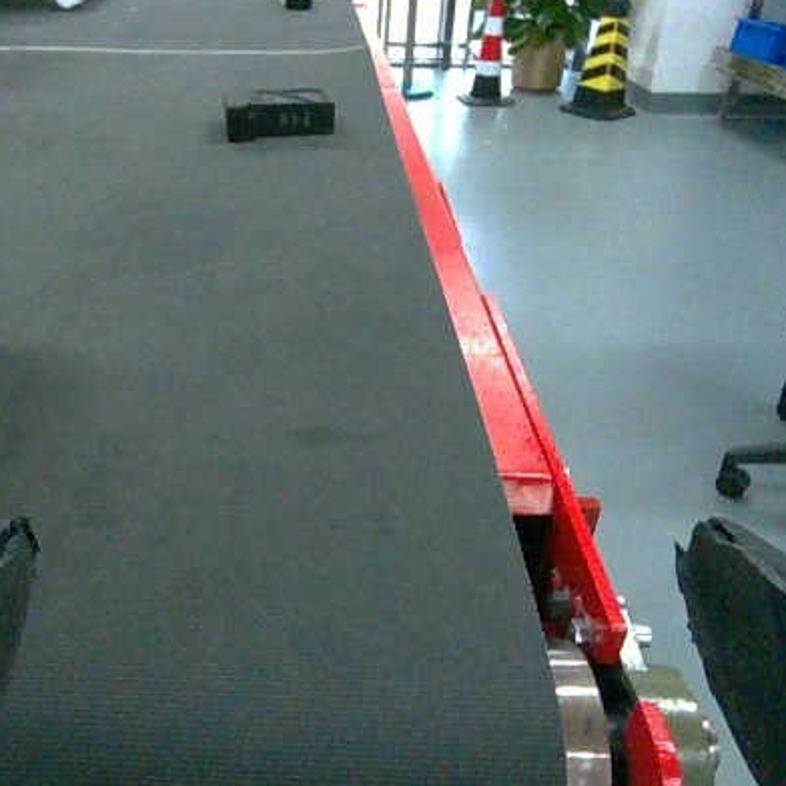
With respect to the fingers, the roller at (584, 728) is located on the right.
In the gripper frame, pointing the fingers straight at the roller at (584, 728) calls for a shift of 11.7 centimetres right and 23.3 centimetres down.
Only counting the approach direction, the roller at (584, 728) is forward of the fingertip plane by 13.7 centimetres.
